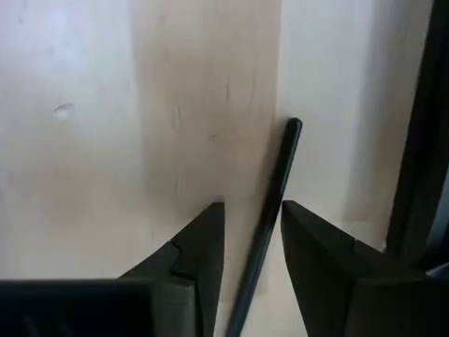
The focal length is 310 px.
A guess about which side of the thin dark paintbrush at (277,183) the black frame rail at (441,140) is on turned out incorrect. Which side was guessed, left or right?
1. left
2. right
1. left
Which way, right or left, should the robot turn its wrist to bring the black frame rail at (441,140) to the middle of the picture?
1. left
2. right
2. right
